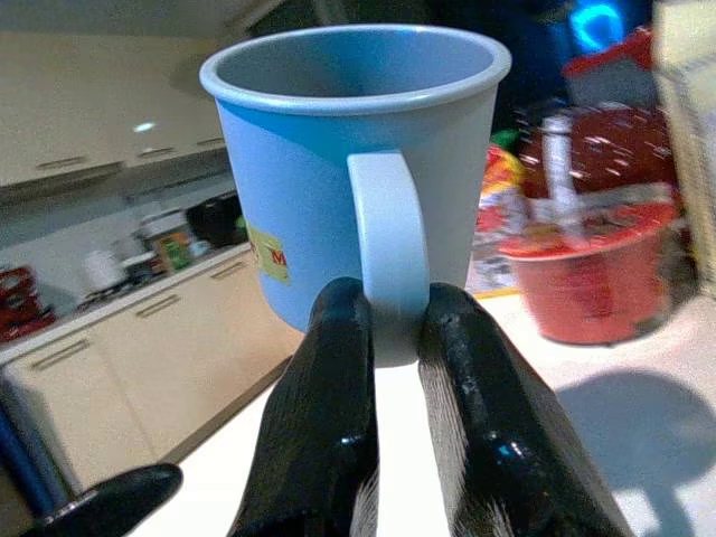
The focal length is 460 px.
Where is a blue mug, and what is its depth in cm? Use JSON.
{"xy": [355, 157], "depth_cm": 10.1}
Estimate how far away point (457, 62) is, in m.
0.149
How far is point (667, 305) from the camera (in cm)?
34.0
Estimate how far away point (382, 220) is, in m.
0.086
